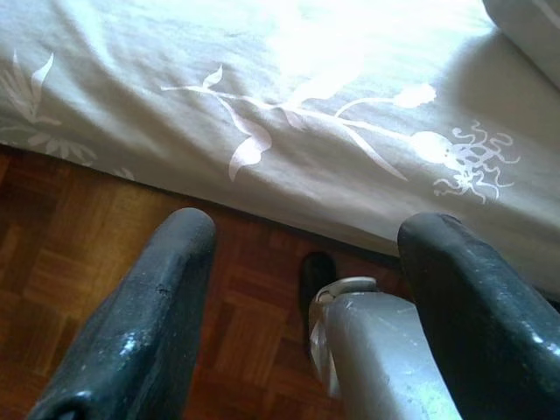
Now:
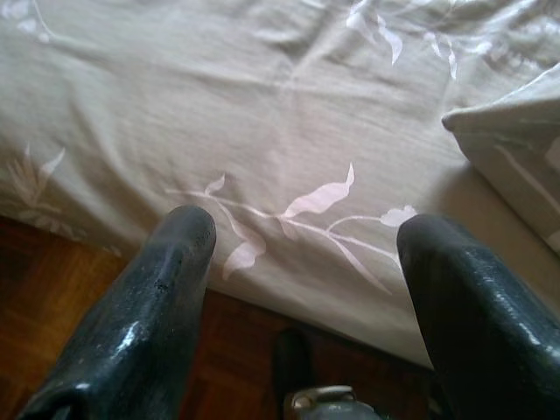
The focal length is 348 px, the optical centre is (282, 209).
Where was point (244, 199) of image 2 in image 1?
[245, 91]
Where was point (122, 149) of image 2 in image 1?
[112, 47]
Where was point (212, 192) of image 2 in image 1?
[210, 86]
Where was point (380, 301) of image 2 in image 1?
[395, 189]
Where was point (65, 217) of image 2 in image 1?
[66, 131]
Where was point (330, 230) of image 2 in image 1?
[338, 116]
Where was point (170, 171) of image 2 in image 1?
[164, 67]
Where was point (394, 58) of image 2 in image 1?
out of view
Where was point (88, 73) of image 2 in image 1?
out of view
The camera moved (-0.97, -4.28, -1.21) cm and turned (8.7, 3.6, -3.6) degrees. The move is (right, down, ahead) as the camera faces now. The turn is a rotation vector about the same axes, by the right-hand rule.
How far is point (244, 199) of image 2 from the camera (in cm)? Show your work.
In image 1: (245, 91)
Lens distortion: small
Corrected for the turn = (245, 91) rotated by (-8.7, -3.6, 3.6) degrees = (230, 144)
Shift in y = 144 - 199 = -55 px
Pixels from centre = 144 - 209 = -65 px
Depth = (focal length × move down - pixels from centre × move ahead) / shift = (348 × (-4.28) - (-65) × (-1.21)) / (-55) = (-1489.44 - 78.65) / (-55) = -1568.09 / (-55) = 28.5 cm
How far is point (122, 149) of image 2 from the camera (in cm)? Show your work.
In image 1: (112, 47)
Lens distortion: small
Corrected for the turn = (112, 47) rotated by (-8.7, -3.6, 3.6) degrees = (104, 93)
Shift in y = 93 - 149 = -56 px
Pixels from centre = 93 - 209 = -116 px
Depth = (focal length × move down - pixels from centre × move ahead) / shift = (348 × (-4.28) - (-116) × (-1.21)) / (-56) = (-1489.44 - 140.36) / (-56) = -1629.8 / (-56) = 29.1 cm
